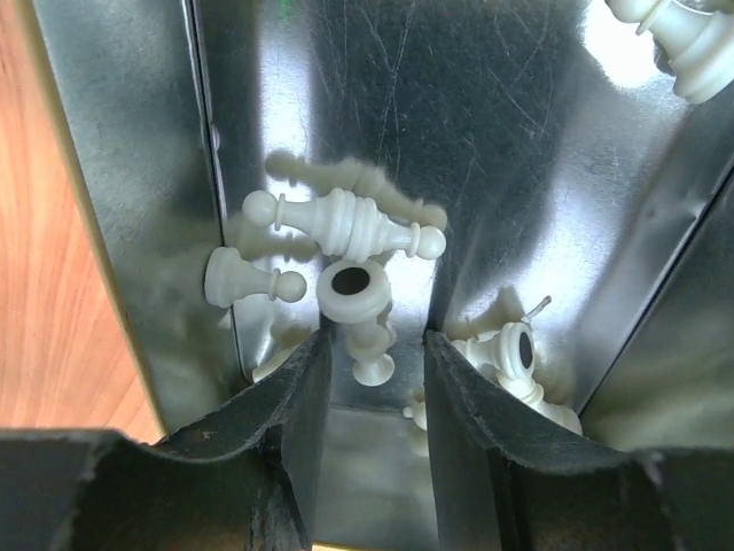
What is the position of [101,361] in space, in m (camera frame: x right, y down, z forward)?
(-0.095, 0.031, 0.179)

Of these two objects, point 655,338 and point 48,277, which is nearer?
point 655,338

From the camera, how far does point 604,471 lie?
0.122 feet

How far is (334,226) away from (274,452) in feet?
0.205

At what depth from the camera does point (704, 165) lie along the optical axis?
10.4 centimetres

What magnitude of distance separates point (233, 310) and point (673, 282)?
0.392ft

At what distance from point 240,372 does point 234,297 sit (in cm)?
4.7

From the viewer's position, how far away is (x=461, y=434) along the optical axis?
78 millimetres

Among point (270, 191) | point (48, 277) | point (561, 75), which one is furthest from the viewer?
point (48, 277)

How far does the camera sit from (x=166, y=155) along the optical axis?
0.096m

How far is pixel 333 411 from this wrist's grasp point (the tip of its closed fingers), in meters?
0.039

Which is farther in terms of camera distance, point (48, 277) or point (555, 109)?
point (48, 277)

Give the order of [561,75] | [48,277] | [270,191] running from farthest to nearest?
1. [48,277]
2. [270,191]
3. [561,75]

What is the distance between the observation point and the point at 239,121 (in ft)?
0.363

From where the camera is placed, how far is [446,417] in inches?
3.74

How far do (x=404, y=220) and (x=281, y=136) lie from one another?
3.5 centimetres

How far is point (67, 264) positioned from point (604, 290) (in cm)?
15.5

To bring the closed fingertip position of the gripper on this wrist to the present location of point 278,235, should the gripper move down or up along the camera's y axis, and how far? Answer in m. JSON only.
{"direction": "up", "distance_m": 0.029}

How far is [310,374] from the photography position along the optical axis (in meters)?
0.106

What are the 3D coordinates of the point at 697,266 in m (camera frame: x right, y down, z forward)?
(0.079, -0.002, 0.115)

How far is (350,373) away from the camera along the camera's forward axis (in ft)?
0.525

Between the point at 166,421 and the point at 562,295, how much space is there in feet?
0.341

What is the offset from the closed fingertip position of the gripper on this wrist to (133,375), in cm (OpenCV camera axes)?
(-8.9, 1.8, 3.3)

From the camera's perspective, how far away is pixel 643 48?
0.092 metres

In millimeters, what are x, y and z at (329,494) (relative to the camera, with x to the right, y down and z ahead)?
(-12, 68, 154)

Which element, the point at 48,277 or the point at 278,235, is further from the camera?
the point at 48,277

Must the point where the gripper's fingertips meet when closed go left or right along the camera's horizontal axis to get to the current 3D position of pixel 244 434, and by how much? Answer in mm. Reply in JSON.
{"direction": "left", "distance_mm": 22}
